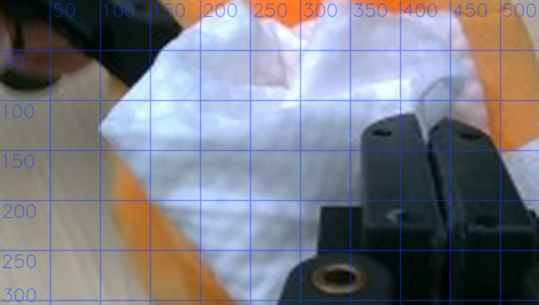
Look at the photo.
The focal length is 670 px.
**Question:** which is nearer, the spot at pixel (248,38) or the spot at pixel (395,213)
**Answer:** The spot at pixel (395,213).

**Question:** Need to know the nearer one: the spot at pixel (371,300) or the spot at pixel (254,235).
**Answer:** The spot at pixel (371,300).

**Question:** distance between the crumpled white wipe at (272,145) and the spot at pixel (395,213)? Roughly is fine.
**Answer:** Around 0.03 meters.

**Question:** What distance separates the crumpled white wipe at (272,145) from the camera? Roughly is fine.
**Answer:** Around 0.10 meters.

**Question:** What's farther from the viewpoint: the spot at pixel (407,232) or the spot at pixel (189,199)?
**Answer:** The spot at pixel (189,199).

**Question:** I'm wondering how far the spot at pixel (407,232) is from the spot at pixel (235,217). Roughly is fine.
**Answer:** Around 0.04 meters.

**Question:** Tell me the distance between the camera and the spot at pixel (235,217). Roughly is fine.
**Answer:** Around 0.10 meters.

